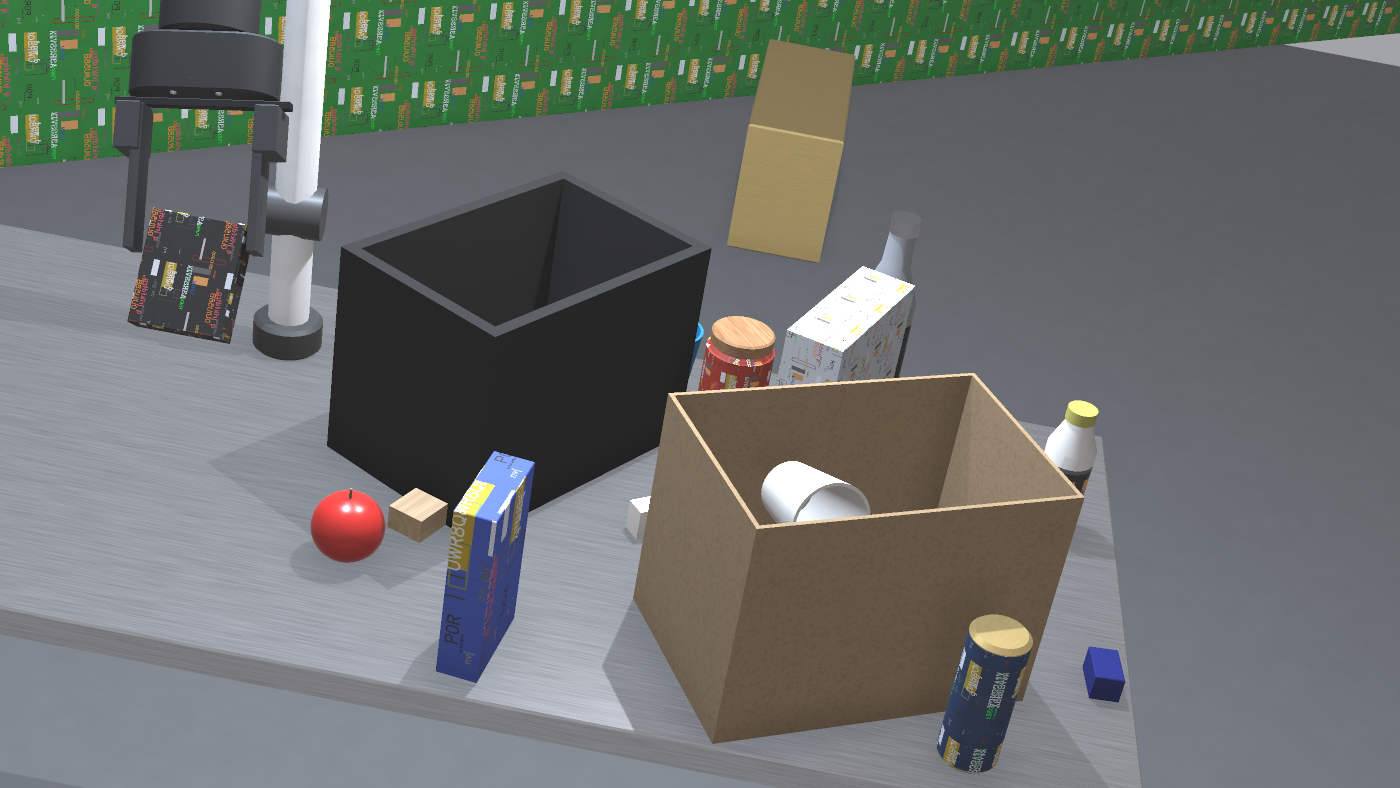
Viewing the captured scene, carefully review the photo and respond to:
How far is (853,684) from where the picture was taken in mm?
1691

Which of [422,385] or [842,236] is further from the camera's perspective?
[842,236]

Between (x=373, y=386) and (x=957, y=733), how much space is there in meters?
0.631

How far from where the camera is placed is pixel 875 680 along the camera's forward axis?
169.9cm

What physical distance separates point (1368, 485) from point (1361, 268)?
1.051 m

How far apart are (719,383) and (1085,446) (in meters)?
0.366

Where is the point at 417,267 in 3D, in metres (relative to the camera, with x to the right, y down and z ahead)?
(-0.271, -0.121, 1.922)

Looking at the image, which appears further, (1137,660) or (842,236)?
(842,236)

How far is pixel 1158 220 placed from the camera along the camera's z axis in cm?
489.8

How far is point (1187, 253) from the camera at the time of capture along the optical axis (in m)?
4.759

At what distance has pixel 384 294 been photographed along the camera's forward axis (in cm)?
182.6

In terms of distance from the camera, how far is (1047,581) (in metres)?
1.710

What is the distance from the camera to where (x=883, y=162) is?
494.1 centimetres

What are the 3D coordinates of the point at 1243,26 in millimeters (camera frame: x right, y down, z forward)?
(1642, -1110, 6058)

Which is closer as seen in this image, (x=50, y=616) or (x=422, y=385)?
(x=50, y=616)

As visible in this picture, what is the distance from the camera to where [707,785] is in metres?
2.909

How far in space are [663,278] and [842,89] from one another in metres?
2.684
